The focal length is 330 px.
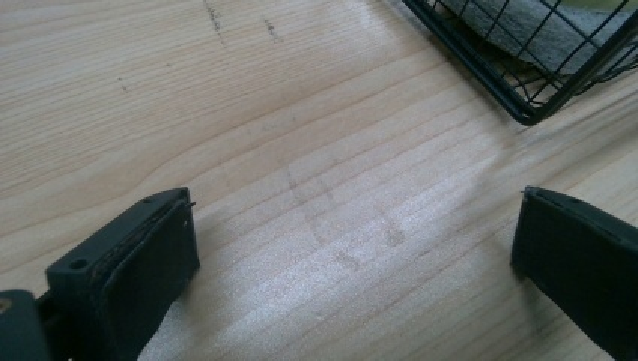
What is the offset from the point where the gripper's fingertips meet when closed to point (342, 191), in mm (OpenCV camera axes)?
(-2, -4, -6)

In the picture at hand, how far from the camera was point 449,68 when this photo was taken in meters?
0.13

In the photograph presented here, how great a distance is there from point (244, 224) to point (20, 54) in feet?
0.42

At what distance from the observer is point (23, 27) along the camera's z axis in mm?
146

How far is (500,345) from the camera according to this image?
87 mm

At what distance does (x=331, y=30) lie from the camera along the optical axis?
0.467 ft

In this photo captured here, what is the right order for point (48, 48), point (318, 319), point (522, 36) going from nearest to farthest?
point (318, 319) < point (522, 36) < point (48, 48)

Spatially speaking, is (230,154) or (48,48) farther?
(48,48)

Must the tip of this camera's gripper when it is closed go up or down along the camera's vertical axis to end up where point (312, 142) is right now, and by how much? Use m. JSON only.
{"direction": "up", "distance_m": 0.021}

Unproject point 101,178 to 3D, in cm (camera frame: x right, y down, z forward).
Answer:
(-7.5, -0.1, 11.2)

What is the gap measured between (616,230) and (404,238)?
5.0cm

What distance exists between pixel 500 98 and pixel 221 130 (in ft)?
0.33

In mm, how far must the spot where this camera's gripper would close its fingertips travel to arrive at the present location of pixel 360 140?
23

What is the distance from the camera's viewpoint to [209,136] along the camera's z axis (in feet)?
0.39

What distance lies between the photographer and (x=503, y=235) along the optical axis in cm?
10.0

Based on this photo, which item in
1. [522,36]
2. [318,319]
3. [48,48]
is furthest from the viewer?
[48,48]

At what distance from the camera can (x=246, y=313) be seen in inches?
3.59

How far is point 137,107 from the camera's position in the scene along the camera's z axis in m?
0.12

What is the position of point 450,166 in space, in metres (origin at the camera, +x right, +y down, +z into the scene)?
(0.045, -0.005, 0.111)

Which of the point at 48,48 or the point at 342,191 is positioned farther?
the point at 48,48

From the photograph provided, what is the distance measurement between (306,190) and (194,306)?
48 mm

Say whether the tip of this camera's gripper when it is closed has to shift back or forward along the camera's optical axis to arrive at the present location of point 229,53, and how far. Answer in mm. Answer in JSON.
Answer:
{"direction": "forward", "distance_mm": 24}

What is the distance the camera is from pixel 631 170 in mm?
109

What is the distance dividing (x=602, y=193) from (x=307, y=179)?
0.10 m

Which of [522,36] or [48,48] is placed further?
[48,48]

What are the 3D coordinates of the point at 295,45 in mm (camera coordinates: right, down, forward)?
(-10, -57, 139)

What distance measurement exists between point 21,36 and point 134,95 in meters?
0.07
